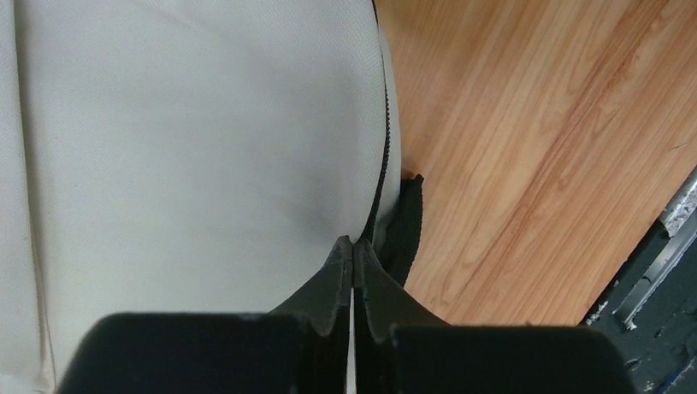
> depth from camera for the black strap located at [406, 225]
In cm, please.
17.5
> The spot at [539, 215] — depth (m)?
0.182
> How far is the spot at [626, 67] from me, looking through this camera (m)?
0.162
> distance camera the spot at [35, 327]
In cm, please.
18.5
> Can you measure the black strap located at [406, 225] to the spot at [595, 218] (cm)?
9.7
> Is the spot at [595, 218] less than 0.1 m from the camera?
Nope
